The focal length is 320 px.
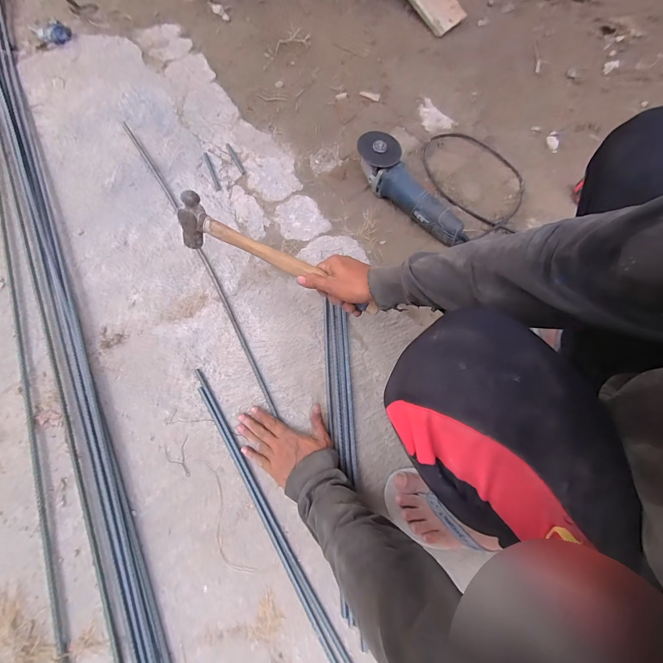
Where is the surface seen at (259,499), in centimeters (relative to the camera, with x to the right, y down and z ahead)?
(-12.0, 28.0, 53.8)

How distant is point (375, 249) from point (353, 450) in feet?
1.360

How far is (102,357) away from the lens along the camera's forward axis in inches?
24.11

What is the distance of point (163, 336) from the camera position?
0.633 meters

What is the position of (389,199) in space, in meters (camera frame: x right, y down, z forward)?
(0.132, -0.301, 0.742)

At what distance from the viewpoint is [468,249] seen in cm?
39.8

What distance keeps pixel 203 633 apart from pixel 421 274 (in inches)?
23.91

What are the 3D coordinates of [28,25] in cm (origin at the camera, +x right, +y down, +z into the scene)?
(-87.3, -88.2, 93.2)

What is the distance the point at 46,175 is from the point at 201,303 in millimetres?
510

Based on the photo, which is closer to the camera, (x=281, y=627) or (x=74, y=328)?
(x=281, y=627)

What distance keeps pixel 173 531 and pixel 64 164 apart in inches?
33.07

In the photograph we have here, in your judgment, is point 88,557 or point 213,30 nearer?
point 88,557

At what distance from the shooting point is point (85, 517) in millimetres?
532

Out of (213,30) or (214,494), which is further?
(213,30)

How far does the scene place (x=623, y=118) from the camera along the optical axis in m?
0.889

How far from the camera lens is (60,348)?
61.3 cm

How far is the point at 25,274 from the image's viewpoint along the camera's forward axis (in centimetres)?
66.6

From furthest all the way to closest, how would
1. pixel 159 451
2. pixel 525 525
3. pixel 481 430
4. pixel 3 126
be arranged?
pixel 3 126 > pixel 159 451 > pixel 525 525 > pixel 481 430

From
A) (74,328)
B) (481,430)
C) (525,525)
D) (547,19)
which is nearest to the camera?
(481,430)

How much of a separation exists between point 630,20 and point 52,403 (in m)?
1.881

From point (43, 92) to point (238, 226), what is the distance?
0.672 meters

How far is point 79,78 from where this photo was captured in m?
0.848

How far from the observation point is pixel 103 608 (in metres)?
0.488
